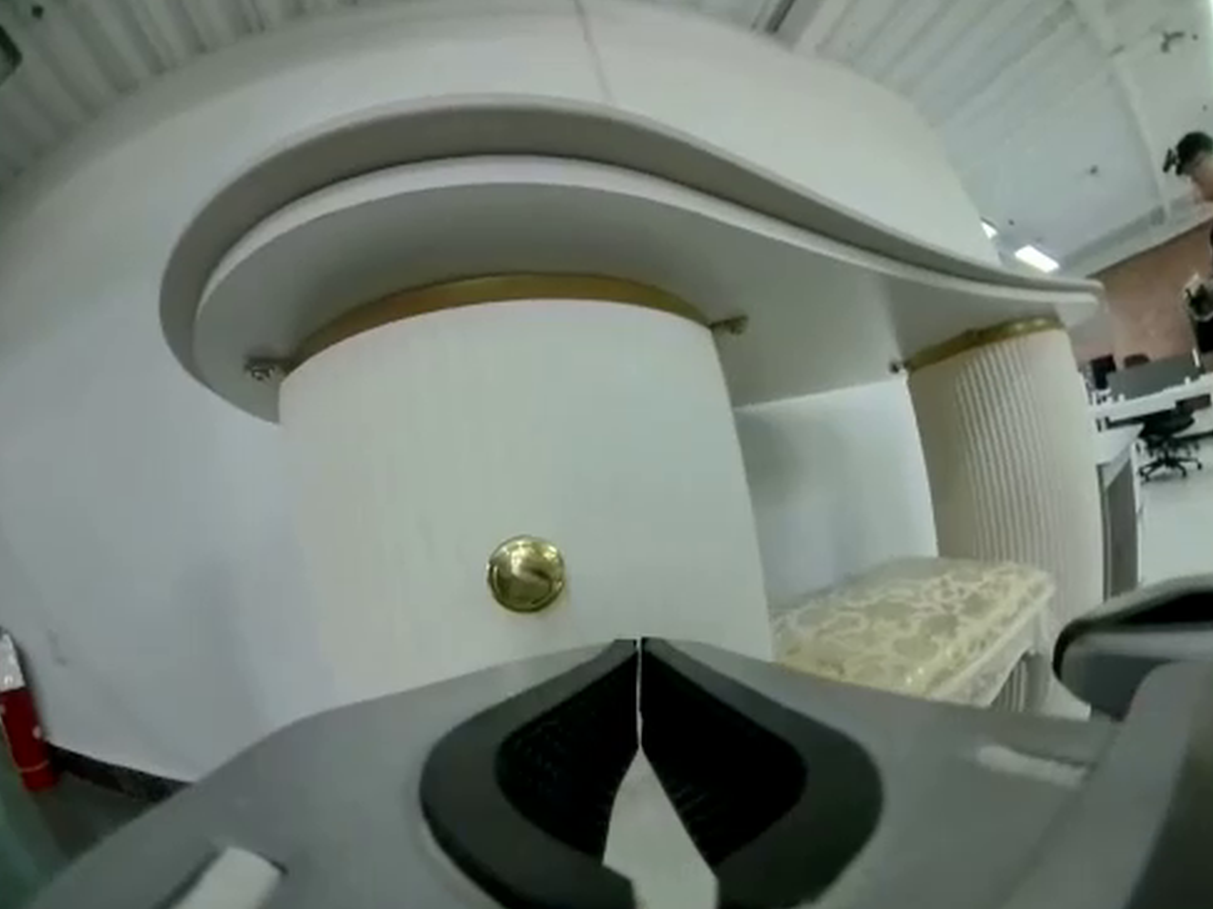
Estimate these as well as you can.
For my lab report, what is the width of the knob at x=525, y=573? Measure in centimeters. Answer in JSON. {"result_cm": 2.9}
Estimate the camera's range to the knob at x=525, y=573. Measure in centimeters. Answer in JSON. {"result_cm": 13.1}
